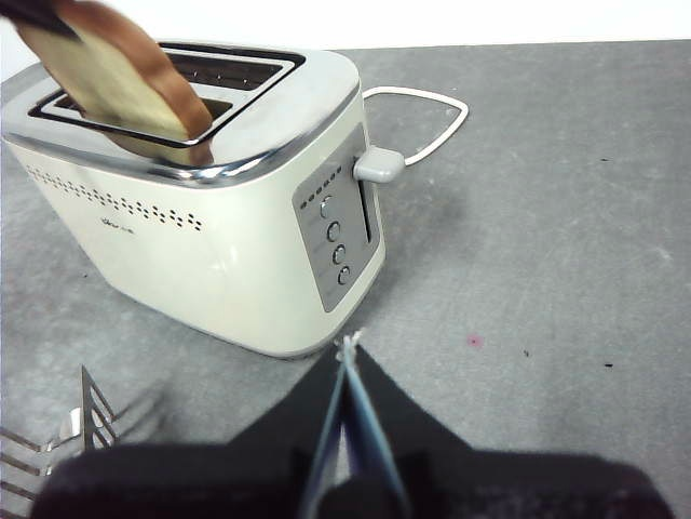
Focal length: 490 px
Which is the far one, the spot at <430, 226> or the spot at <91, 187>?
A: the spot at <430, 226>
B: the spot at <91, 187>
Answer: A
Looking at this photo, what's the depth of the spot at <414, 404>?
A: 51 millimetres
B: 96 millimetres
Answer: B
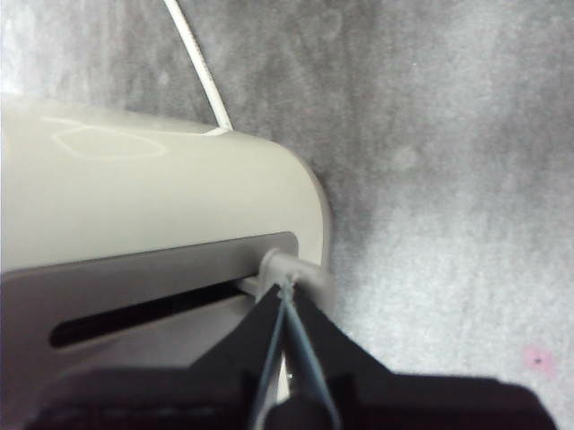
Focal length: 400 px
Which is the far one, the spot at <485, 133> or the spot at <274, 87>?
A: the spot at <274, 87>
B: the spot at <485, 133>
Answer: A
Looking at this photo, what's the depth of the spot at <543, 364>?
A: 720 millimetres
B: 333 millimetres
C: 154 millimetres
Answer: C
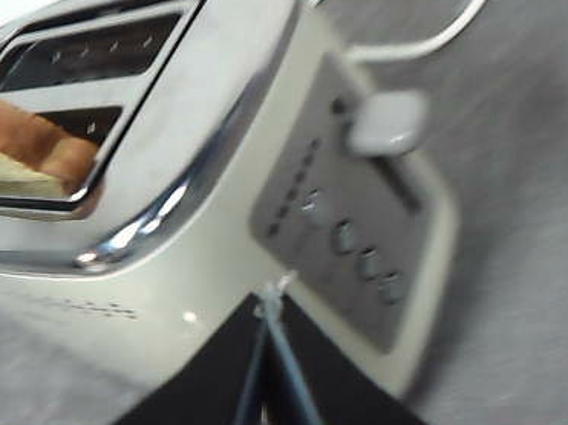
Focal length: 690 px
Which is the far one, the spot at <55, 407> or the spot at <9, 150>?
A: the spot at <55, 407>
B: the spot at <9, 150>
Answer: A
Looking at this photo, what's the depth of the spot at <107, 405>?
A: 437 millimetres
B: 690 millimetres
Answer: A
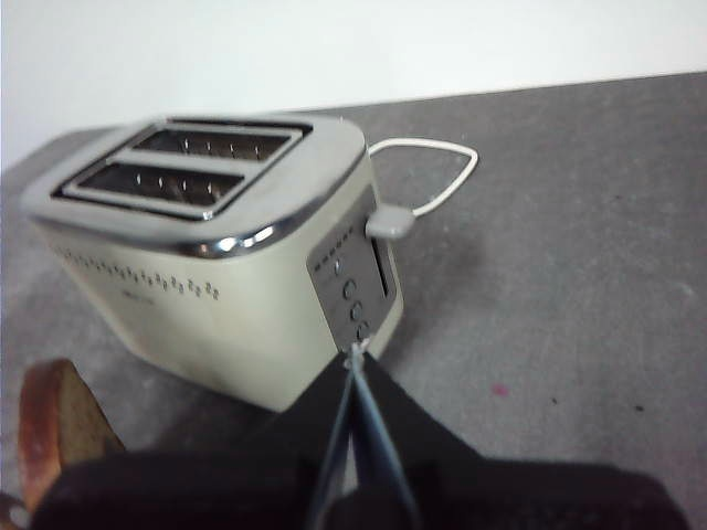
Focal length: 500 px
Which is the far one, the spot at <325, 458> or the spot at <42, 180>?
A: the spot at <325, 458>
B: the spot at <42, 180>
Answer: B
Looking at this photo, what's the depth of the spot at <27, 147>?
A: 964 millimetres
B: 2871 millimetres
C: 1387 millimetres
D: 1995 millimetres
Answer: A
